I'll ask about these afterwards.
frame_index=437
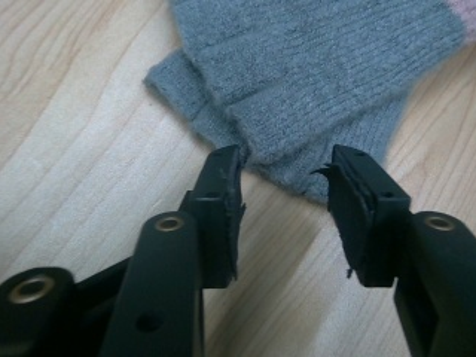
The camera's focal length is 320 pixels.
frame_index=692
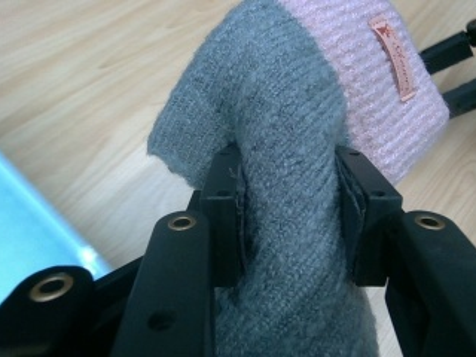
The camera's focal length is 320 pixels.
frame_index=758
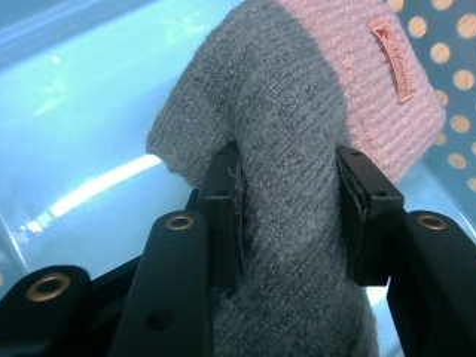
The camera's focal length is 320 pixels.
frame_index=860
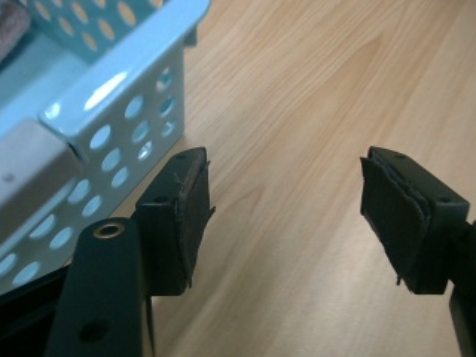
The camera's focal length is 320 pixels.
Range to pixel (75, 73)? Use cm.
around 17.7 centimetres

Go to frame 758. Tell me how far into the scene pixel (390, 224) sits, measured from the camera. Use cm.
around 7.4 centimetres

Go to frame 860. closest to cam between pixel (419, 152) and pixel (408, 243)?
pixel (408, 243)

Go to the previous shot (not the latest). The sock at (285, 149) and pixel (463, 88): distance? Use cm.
around 10.0 centimetres

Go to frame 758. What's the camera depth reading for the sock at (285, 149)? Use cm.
around 8.4 centimetres

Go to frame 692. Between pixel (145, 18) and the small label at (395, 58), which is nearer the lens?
the small label at (395, 58)

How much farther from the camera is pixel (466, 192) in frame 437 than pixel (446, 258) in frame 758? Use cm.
6.3 centimetres

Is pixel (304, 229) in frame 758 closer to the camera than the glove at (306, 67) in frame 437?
yep

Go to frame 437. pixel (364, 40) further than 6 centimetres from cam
yep

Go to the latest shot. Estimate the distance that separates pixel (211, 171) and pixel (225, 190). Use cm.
around 1.2 centimetres

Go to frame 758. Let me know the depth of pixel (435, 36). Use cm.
around 12.8 centimetres

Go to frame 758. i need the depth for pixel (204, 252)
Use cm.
around 6.5 centimetres

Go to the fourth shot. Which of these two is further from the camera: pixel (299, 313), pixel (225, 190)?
pixel (225, 190)

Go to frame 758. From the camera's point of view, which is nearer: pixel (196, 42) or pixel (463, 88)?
pixel (463, 88)

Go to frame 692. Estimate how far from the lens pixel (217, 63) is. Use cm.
around 9.5 centimetres

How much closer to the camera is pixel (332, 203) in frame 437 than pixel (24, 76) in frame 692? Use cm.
18.5 centimetres

